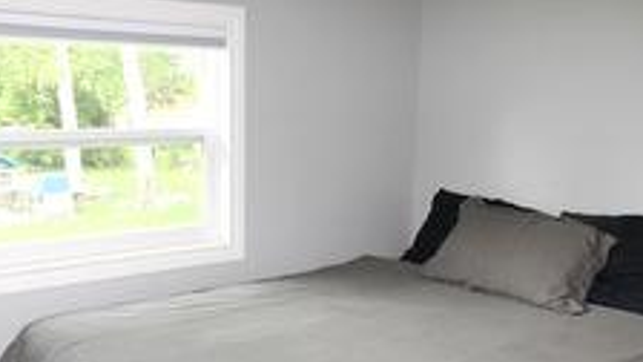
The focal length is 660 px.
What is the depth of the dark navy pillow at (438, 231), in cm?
306.8
